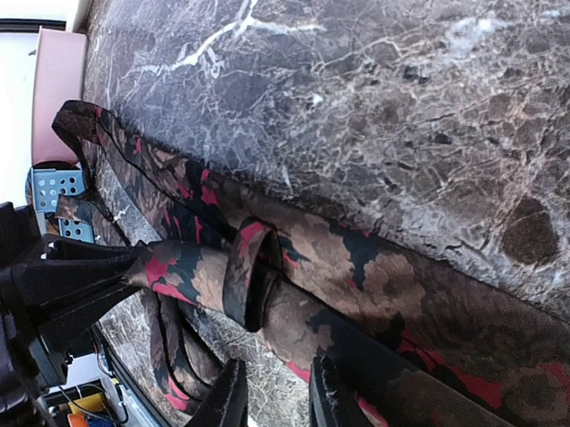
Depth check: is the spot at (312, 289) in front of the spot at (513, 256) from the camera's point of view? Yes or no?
no

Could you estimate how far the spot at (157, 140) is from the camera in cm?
19.3

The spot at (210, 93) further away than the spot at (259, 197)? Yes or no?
yes

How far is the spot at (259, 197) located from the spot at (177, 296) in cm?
6.4

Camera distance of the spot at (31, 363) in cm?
10.4

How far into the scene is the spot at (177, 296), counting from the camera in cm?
13.7

